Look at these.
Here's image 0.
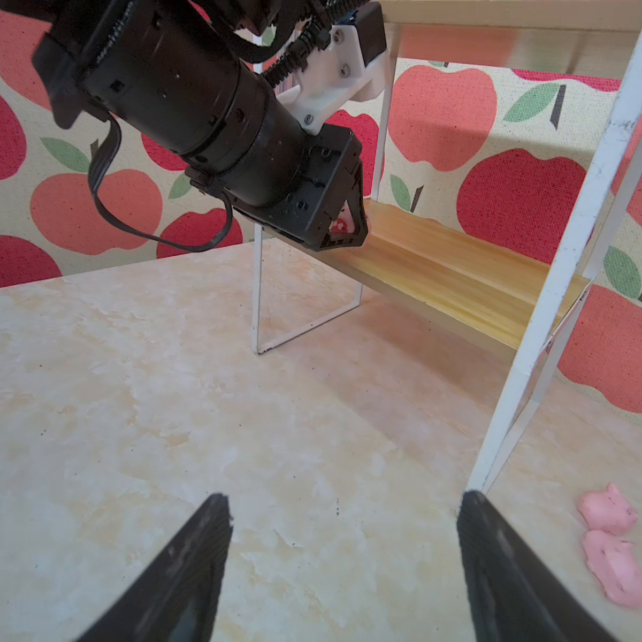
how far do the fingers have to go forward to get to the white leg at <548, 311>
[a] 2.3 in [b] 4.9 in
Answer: b
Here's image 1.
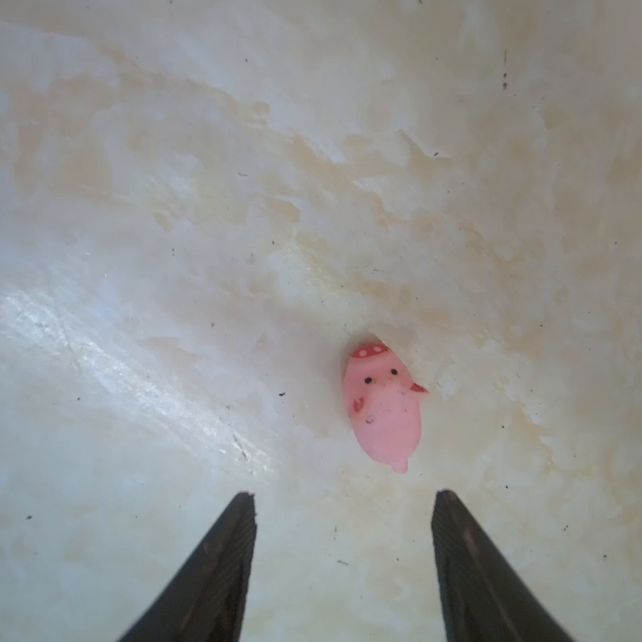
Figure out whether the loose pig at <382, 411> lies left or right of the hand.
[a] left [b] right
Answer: b
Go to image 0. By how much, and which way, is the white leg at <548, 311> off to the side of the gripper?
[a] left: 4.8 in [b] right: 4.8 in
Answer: b
